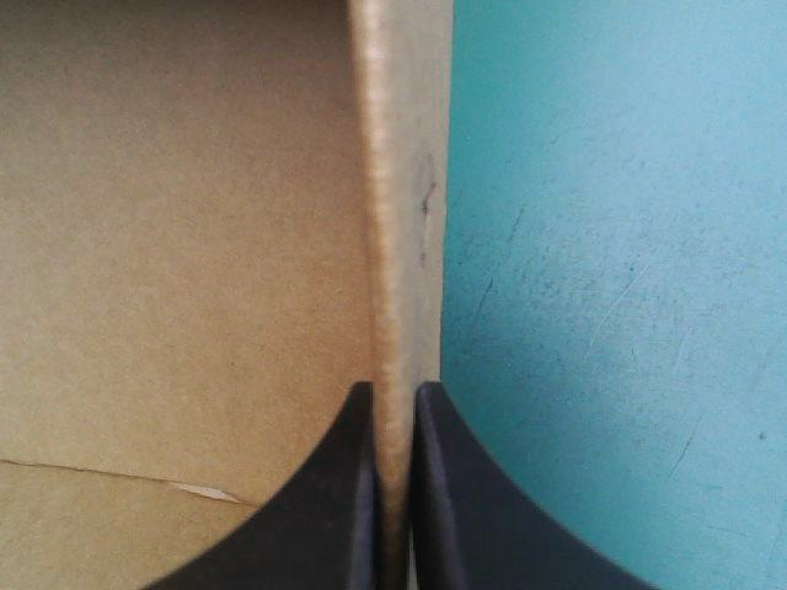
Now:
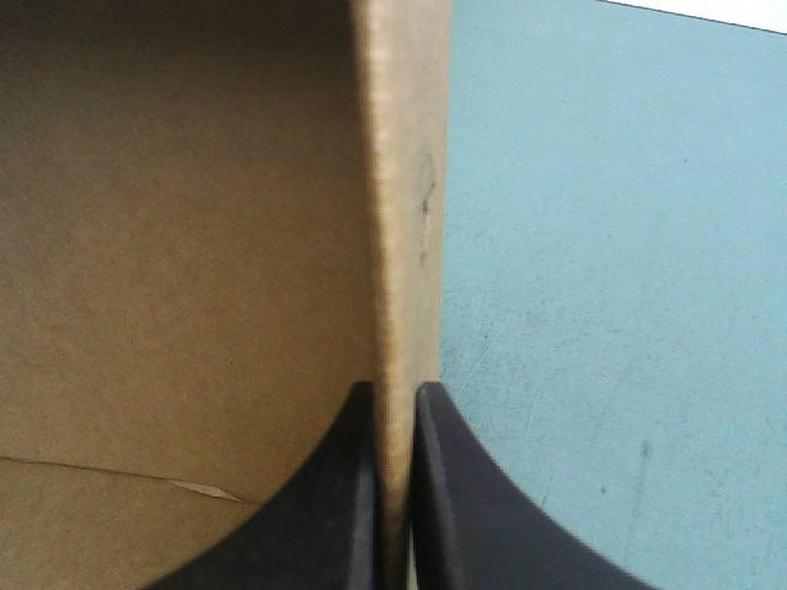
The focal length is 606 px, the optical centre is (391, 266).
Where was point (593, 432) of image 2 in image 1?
[754, 373]
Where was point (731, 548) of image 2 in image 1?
out of view
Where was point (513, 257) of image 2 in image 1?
[667, 183]
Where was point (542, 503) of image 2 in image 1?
[688, 444]
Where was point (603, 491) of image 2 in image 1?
[761, 437]
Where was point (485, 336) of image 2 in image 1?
[629, 268]
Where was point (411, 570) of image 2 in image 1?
moved
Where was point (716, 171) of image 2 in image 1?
out of view
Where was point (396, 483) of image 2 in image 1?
moved
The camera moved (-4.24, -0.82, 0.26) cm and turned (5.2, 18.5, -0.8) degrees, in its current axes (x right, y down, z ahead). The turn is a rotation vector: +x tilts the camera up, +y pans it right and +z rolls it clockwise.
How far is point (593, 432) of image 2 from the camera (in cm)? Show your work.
Match in image 1: (754, 373)
Lens distortion: small
With the camera's turn undone = (754, 373) rotated by (-5.2, -18.5, 0.8) degrees = (527, 418)
Parallax in x = 527 - 593 = -66 px
Pixels from centre = 527 - 391 = 136 px
Depth = (focal length * move right - pixels from centre * move ahead) / parallax = (606 * (-4.24) - 136 * 0.26) / (-66) = (-2569.44 - 35.36) / (-66) = -2604.8 / (-66) = 39.5 cm
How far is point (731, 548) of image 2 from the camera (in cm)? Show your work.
Match in image 1: out of view, so can't triangulate
Estimated depth: about 36.4 cm
